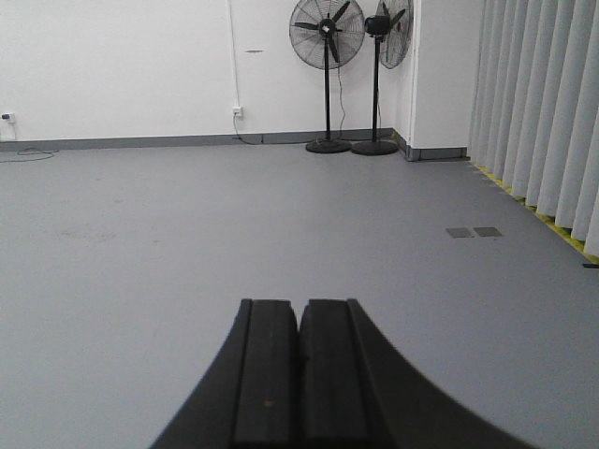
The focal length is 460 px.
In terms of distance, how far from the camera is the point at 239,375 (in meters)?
0.103

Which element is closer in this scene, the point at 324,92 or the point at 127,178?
the point at 127,178

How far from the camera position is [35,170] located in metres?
3.635

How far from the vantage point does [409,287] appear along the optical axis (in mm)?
1838

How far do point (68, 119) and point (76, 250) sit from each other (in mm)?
2290

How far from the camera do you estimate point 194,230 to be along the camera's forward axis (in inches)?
96.14

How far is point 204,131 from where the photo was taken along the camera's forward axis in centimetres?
412.1

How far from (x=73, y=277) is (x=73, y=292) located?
0.137 metres

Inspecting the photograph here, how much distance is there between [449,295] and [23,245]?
204.3 centimetres

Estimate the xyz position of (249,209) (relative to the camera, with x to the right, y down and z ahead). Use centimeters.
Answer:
(-27.4, 0.4, 268.8)

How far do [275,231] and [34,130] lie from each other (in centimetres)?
296.1

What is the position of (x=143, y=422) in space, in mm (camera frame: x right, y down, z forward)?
(-415, 584, 1274)

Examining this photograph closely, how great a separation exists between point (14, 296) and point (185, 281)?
2.219 feet

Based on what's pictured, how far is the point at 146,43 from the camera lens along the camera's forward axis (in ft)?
12.653

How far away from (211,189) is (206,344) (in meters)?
1.599

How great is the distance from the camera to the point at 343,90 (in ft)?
12.824

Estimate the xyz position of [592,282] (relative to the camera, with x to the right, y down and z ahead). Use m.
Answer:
(1.149, 0.286, 1.811)

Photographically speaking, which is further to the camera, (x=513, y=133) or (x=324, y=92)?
(x=324, y=92)

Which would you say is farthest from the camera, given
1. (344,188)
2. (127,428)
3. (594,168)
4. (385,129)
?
(385,129)

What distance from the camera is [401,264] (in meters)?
2.013

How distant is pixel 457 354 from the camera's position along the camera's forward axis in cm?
147.2

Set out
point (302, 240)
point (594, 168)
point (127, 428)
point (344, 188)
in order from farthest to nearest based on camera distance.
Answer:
point (344, 188) → point (302, 240) → point (594, 168) → point (127, 428)

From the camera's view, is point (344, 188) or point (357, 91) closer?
point (344, 188)
